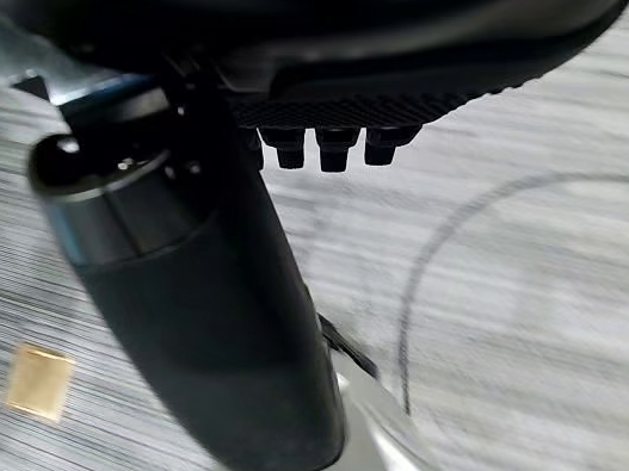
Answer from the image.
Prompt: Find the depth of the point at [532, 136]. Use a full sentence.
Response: In camera coordinates, the point at [532, 136] has a depth of 63.2 centimeters.

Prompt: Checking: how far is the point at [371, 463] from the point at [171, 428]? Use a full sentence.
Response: The segment joining the point at [371, 463] and the point at [171, 428] has a length of 60.9 centimeters.

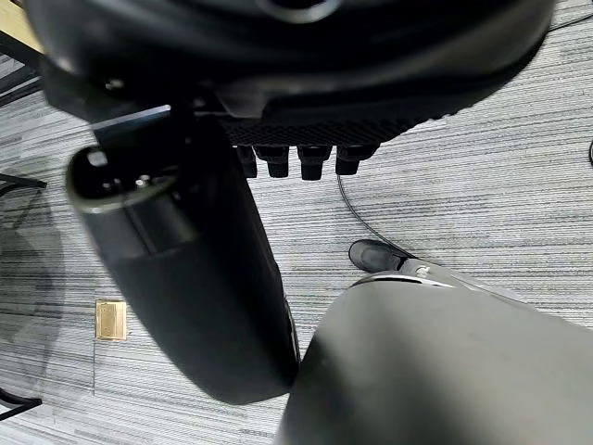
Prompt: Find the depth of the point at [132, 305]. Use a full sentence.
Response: In camera coordinates, the point at [132, 305] has a depth of 6.3 centimeters.

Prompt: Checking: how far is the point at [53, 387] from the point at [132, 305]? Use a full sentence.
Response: The segment joining the point at [53, 387] and the point at [132, 305] has a length of 119.4 centimeters.

